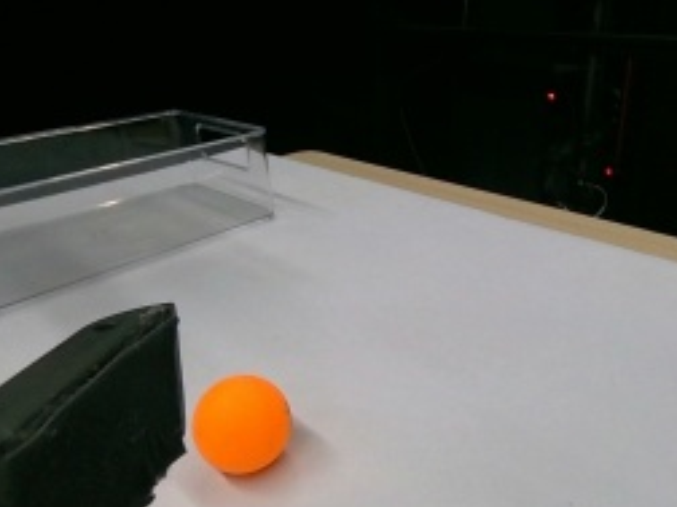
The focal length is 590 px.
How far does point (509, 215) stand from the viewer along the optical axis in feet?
1.77

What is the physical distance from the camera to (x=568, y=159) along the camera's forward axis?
175.3cm

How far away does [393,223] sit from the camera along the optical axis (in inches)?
19.63

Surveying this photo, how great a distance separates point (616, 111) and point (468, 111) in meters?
0.61

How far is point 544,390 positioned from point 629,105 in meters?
1.72

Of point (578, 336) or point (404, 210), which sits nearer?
point (578, 336)

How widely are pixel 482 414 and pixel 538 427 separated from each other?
2.7 cm

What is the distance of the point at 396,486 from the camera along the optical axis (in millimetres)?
233

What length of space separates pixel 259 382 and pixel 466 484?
0.10m

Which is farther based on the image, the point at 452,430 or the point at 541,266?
the point at 541,266

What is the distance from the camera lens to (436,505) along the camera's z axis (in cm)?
22.2

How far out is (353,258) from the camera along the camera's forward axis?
1.446ft

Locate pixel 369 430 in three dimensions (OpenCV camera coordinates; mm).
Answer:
(15, 82, 266)

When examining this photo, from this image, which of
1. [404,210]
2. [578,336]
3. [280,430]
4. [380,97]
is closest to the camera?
[280,430]

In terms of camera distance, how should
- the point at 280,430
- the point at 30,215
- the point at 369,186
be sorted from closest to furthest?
the point at 280,430
the point at 30,215
the point at 369,186

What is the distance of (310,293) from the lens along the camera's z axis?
0.40 m

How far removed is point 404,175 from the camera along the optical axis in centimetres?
66.0

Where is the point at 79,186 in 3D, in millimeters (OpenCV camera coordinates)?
(-169, -44, 408)

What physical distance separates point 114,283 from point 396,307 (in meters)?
0.21

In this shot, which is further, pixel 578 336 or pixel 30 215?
pixel 30 215

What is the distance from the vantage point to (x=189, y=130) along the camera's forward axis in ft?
1.88

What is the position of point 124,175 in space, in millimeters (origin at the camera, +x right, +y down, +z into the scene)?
(-147, -54, 430)
